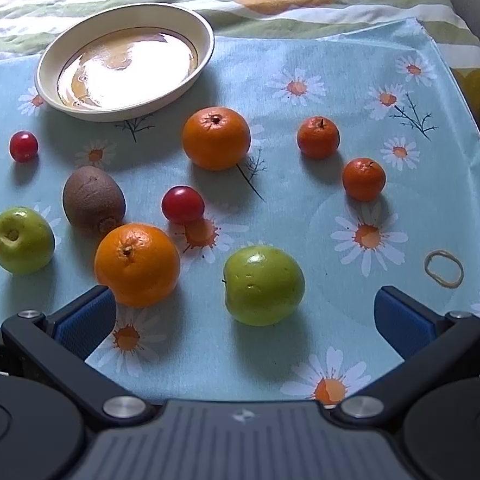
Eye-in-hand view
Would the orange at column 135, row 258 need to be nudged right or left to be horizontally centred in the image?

Right

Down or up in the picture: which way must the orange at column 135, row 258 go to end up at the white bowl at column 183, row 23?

Up

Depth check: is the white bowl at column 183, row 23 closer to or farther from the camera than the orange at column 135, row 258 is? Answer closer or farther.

Farther

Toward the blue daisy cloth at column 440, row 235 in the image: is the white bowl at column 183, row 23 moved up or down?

Down

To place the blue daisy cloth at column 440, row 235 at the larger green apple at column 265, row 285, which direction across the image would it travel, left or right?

Left

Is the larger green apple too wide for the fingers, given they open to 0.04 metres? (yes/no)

Yes

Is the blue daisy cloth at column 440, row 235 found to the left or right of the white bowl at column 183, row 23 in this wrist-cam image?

Right

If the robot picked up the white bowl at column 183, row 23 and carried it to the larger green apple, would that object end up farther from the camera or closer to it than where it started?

Closer

